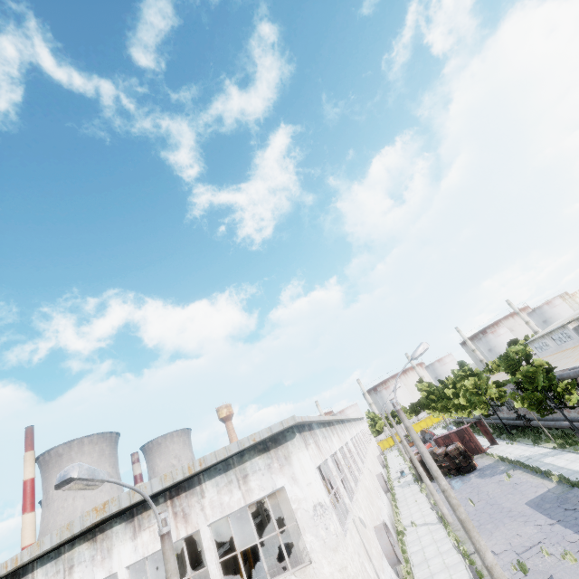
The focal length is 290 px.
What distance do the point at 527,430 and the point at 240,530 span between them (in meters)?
34.3

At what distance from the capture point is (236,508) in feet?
39.8

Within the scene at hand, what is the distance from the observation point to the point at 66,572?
13.0 meters

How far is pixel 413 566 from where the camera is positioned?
19.0 metres

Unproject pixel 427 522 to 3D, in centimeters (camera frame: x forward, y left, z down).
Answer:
(2431, -1159, 1956)

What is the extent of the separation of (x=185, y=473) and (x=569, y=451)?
98.3 feet

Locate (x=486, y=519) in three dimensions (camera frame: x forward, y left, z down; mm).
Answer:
(20062, -13636, 15956)

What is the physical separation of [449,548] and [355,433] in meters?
17.1

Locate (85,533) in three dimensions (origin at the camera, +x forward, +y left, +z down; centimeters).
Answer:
(1359, 958, 1145)

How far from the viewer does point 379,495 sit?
2748 centimetres

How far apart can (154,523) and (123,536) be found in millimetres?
1598

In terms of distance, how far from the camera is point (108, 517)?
529 inches

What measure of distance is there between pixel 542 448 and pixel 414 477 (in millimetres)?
17473

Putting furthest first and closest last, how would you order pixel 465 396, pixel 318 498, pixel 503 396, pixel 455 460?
pixel 465 396 > pixel 503 396 > pixel 455 460 > pixel 318 498

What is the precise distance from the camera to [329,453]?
55.2 feet

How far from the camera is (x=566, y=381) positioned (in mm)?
23297

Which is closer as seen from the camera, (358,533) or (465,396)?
(358,533)

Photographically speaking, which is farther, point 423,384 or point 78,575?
point 423,384

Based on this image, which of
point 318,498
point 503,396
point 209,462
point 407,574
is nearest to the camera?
point 318,498

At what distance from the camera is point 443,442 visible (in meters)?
38.5

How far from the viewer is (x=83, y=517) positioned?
42.9 feet

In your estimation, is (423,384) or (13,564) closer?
(13,564)

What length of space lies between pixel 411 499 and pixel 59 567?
1261 inches
